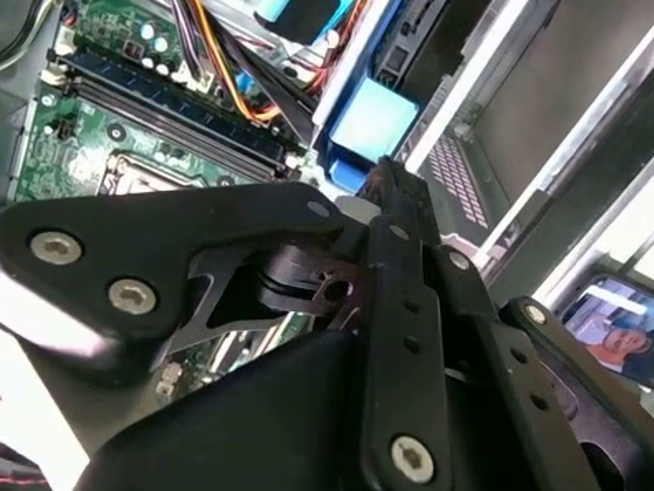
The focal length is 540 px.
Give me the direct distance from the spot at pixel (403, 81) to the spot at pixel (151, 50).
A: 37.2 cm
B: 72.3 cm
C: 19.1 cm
C
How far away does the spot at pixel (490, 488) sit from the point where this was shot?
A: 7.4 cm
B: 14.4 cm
A
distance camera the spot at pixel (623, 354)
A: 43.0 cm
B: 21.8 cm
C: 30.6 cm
A
